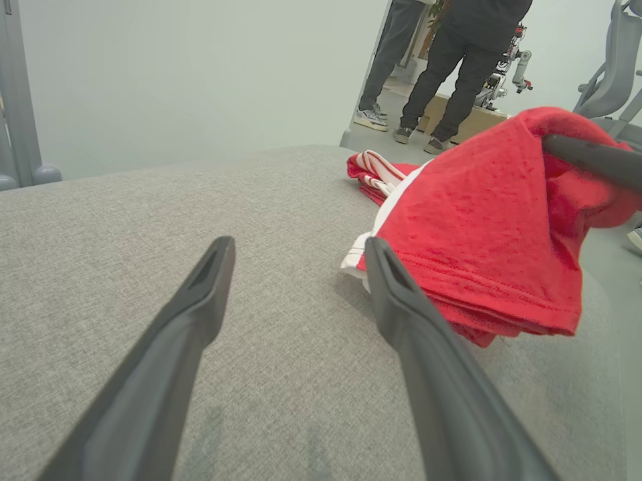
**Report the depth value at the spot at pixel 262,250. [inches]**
9.9 in

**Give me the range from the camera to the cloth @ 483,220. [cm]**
20.6 cm

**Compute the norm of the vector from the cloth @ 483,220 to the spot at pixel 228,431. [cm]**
18.2 cm

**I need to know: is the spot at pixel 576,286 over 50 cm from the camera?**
no

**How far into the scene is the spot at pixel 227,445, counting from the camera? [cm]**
13.8 cm

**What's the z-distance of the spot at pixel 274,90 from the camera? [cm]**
83.0 cm

